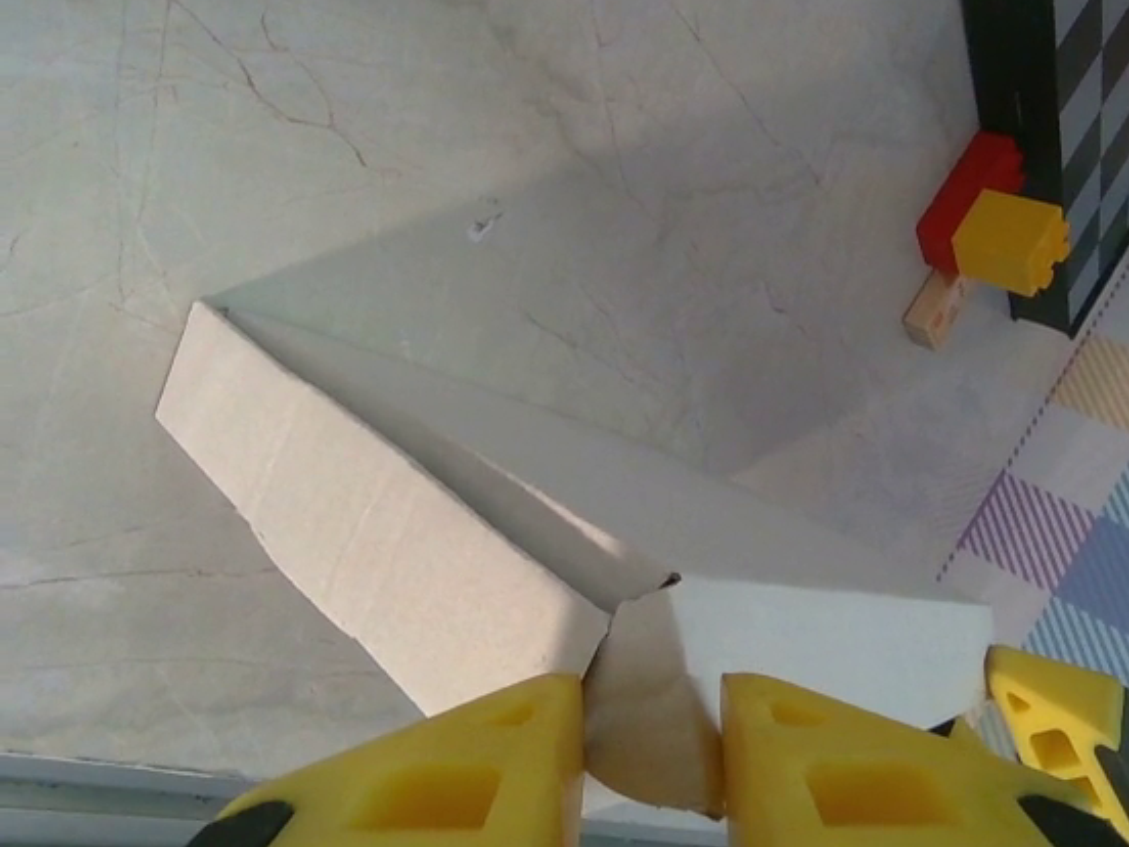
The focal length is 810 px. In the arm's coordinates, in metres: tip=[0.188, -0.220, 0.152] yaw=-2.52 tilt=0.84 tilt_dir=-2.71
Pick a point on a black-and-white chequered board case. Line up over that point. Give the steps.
Black-and-white chequered board case: pixel (1089, 11)
Where the gripper would land: (563, 648)
Offset right in the picture ≈ 0.370 m
Offset up in the picture ≈ 0.030 m
Picture right, in the arm's axes = (cos(yaw), sin(yaw)) = (cos(-2.52), sin(-2.52)) = (-0.813, -0.582)
Picture up, in the arm's axes = (-sin(yaw), cos(yaw)) = (0.582, -0.813)
Move = offset right · picture right + offset up · picture up = 0.370 · (-0.813, -0.582) + 0.030 · (0.582, -0.813) = (-0.283, -0.240) m
Goal = tip + move = (0.188, -0.220) + (-0.283, -0.240) = (-0.095, -0.460) m
Length of the move = √((-0.283)² + (-0.240)²) = 0.371 m
Lined up before the move (within 0.02 m)? 0.371 ≥ 0.02, so no
